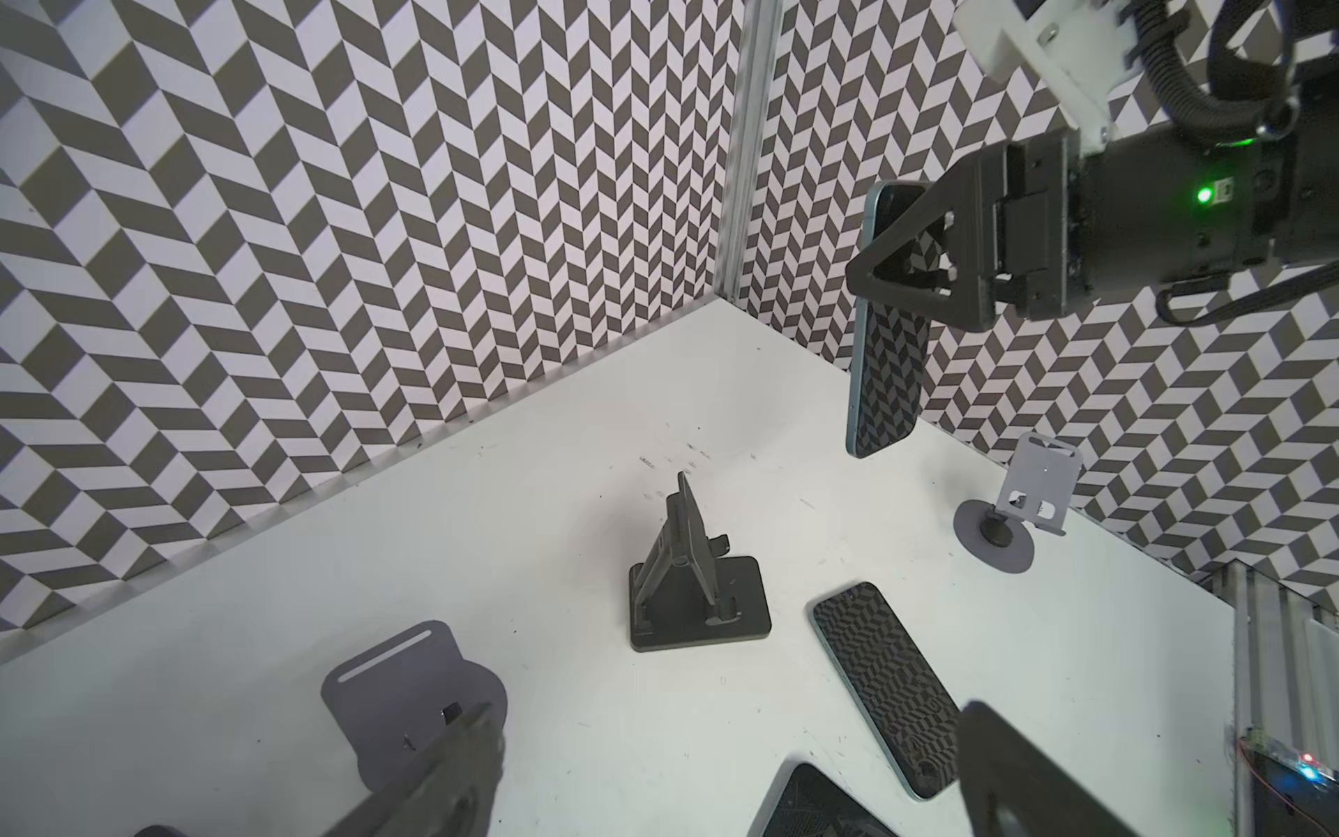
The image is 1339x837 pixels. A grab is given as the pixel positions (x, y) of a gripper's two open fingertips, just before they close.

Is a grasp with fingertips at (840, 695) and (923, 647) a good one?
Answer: Yes

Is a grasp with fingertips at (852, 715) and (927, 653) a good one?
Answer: Yes

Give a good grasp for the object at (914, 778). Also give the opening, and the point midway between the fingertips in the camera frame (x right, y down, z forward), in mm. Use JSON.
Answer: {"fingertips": [[846, 705], [930, 656]], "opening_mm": 90, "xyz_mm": [134, 167, 377]}

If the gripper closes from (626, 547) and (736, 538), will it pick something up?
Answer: Yes

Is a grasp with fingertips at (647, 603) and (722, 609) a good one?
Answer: No

